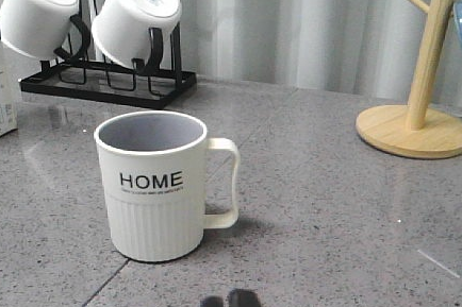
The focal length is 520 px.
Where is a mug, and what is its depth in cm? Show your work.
Location: (136, 199)
Opposite edges: (160, 111), (184, 254)
Apparent size = √((184 - 160)² + (254 - 111)²) = 145 px
Physical size ≈ 11.4 cm
Depth = focal length × physical size / apparent size = 520 × 11.4 / 145 = 40.9 cm
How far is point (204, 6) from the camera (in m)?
0.803
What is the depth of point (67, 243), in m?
0.426
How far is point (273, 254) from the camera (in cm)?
41.6
